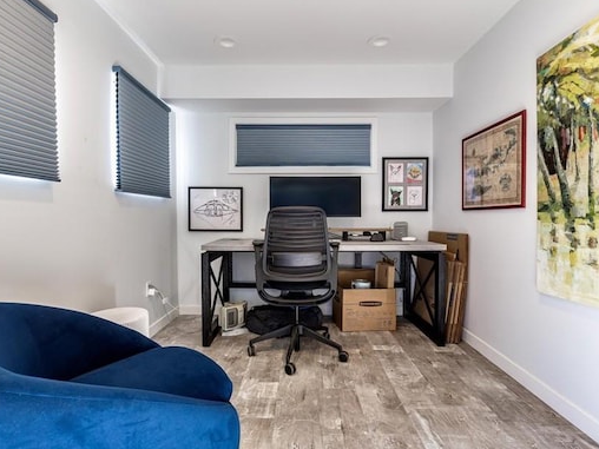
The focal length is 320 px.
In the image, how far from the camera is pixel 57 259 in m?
1.65

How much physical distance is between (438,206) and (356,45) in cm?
174

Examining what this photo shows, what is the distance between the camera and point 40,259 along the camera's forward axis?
1.55m

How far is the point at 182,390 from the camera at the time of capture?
0.98 metres

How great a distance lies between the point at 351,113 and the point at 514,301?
2.26m

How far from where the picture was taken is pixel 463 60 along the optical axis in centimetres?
280

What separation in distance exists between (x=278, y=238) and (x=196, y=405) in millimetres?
1710

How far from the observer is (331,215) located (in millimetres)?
3269

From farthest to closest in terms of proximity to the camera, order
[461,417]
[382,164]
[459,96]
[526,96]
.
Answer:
[382,164], [459,96], [526,96], [461,417]

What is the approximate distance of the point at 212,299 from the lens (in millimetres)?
3209

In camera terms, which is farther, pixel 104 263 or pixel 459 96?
pixel 459 96

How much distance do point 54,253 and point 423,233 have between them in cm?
320

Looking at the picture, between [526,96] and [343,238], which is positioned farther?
[343,238]

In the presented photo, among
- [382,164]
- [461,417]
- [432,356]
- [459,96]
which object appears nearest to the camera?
[461,417]

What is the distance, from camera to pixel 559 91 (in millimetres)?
1749

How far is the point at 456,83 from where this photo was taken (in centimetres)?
293

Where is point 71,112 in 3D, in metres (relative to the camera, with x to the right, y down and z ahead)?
(-1.29, -0.63, 1.79)

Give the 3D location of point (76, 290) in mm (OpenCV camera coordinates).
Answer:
(-1275, 377, 1794)

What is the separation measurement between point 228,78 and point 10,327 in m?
2.65

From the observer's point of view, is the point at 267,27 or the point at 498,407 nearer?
the point at 498,407

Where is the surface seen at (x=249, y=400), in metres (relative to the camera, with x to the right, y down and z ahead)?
(-0.29, 1.01, 1.83)

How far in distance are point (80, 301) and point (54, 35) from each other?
1.44 meters

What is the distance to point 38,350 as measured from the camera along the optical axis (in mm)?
931
